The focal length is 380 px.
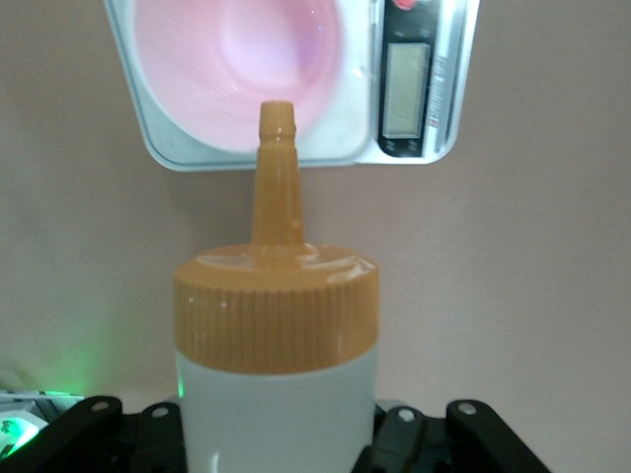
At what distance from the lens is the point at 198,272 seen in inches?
3.43

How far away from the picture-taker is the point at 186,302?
0.085m

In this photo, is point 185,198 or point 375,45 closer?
point 375,45

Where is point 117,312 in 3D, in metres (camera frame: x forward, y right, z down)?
(0.372, -0.196, 0.073)

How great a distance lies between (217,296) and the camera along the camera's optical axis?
0.257ft

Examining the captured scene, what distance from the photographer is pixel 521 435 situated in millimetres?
437

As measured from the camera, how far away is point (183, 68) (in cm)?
18.8

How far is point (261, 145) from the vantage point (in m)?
0.234

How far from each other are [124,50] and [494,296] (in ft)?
1.083

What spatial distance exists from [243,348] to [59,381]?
0.476 m

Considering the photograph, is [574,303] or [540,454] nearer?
[574,303]

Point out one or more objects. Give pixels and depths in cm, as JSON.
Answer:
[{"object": "sauce bottle", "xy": [277, 385], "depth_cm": 8.8}]

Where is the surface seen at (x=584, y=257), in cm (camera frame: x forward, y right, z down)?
(30.9, 21.8, 1.6)

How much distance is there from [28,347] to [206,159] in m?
0.337

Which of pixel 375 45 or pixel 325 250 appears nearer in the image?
pixel 375 45

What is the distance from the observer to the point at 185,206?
1.004ft

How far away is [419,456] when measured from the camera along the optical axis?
9.7cm

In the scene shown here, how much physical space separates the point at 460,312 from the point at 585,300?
106 mm
